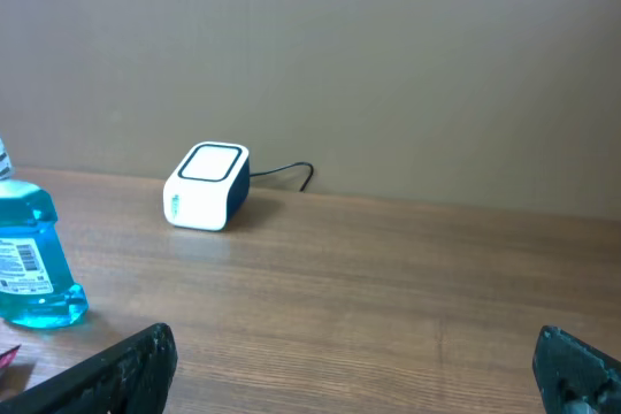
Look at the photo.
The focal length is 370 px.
If a radar at the camera scanned the scene, which of the white barcode scanner or the blue mouthwash bottle seen at (x=38, y=297) would give the longer echo delay?
A. the white barcode scanner
B. the blue mouthwash bottle
-> A
In an image editor, if I drag the gripper horizontally until it overlaps the white barcode scanner, which direction, right or left, do I drag?
A. left
B. right
-> A
If a background remover erased everything farther away than the nearer of the blue mouthwash bottle seen at (x=38, y=297) and the white barcode scanner, would the blue mouthwash bottle seen at (x=38, y=297) be erased?
A. yes
B. no
-> B
If the arm was aimed at the white barcode scanner but stopped at the blue mouthwash bottle seen at (x=38, y=297), on which side of its target did it miss, left or right?
A. right
B. left
-> B
